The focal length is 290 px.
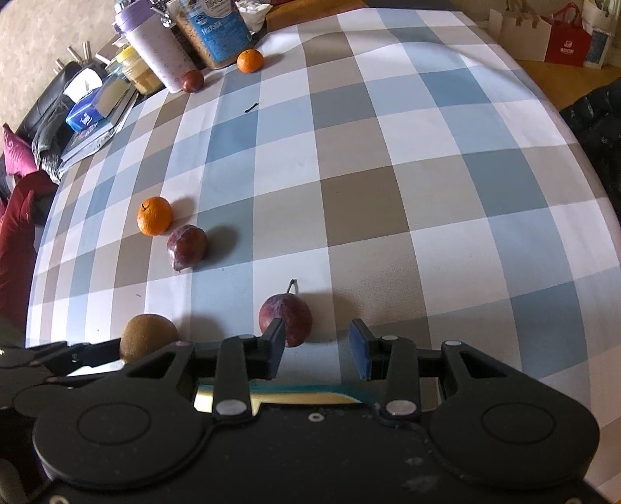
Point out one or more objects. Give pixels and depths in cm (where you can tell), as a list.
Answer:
- dark jacket (598, 128)
- small stemmed plum (286, 317)
- small orange (250, 61): 32.8 cm
- blue-labelled jar (211, 30): 30.7 cm
- purple-white bottle (155, 54): 31.5 cm

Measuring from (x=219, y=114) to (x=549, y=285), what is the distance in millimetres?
398

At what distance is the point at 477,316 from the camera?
174mm

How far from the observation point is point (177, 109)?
0.370 meters

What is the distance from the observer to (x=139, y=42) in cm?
28.5

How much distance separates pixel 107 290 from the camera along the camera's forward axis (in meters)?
0.278

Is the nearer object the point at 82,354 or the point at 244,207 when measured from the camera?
the point at 82,354

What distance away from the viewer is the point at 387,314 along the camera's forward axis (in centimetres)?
19.3

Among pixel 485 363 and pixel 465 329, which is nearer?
pixel 485 363

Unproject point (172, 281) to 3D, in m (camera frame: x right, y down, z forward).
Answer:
(-0.139, 0.026, 0.253)

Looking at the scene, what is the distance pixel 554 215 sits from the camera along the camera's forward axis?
0.585 ft

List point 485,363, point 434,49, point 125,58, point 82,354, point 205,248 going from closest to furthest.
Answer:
point 485,363
point 82,354
point 205,248
point 434,49
point 125,58

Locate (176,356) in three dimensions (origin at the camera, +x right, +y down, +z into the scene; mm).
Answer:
(-43, 31, 77)

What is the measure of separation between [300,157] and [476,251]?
174 mm

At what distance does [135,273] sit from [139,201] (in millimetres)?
100

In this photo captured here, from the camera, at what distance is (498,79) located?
0.236 metres

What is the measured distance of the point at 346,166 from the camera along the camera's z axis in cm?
24.5

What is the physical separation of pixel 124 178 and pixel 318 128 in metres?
0.296
